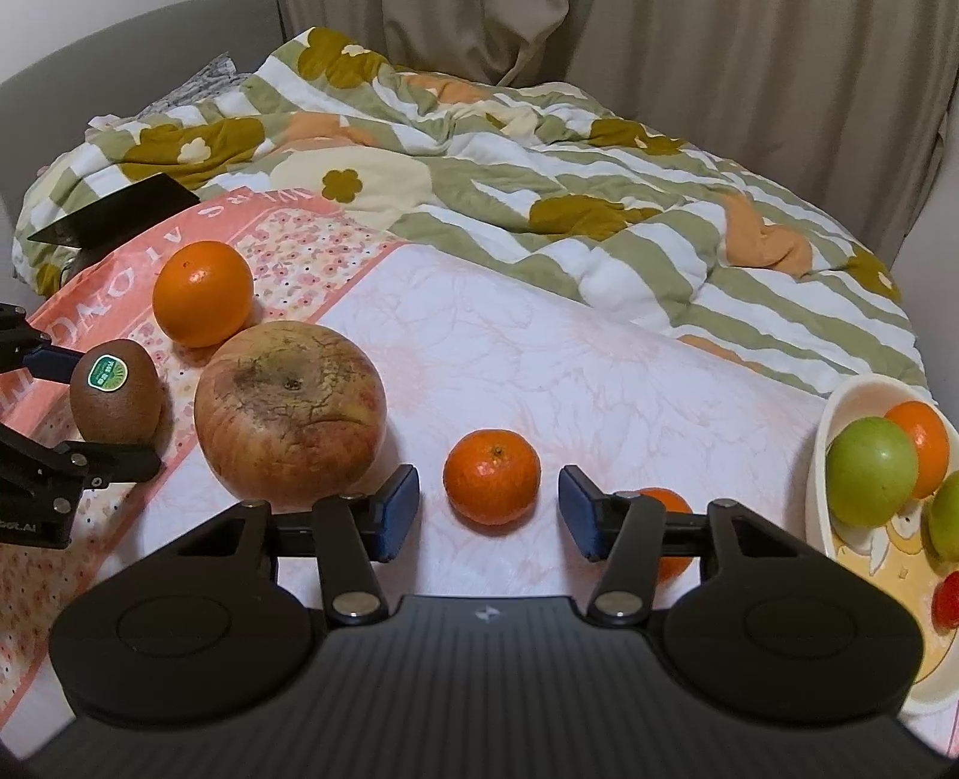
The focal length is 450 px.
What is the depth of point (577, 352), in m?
0.227
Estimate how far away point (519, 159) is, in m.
0.725
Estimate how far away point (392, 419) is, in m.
0.194
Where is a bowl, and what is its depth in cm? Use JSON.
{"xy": [840, 419], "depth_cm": 18.3}
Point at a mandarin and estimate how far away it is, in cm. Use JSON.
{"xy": [492, 476], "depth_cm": 15.2}
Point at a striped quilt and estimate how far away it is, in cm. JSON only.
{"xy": [539, 179], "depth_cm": 69.4}
